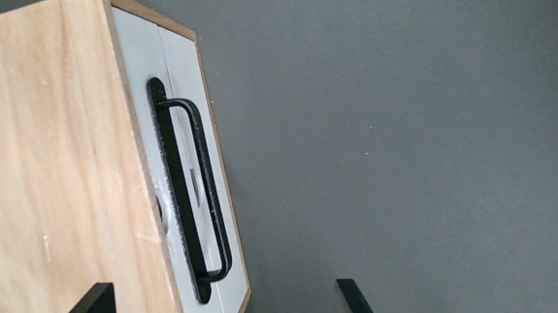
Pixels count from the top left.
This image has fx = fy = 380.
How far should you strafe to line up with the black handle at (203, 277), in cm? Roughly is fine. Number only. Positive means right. -3
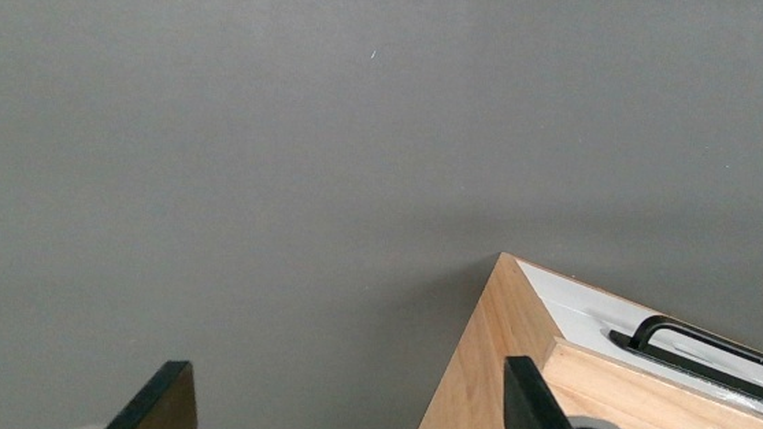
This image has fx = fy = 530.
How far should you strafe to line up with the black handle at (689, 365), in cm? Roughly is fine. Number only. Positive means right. 26
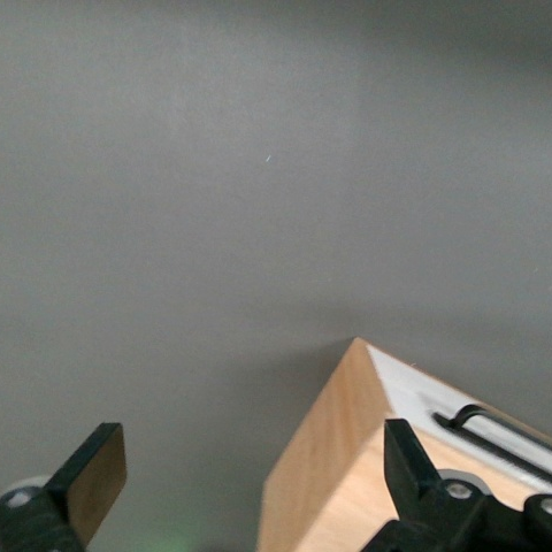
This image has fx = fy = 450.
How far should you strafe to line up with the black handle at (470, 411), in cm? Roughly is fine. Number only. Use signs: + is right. 20
